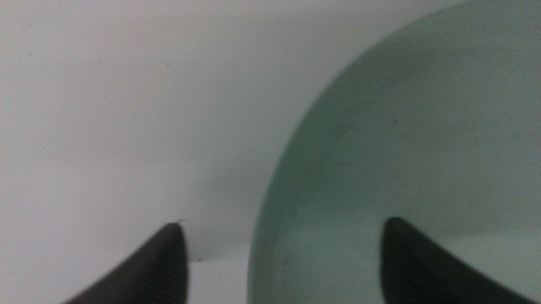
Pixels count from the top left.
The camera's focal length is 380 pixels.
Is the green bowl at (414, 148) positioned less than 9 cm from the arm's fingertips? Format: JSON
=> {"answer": true}
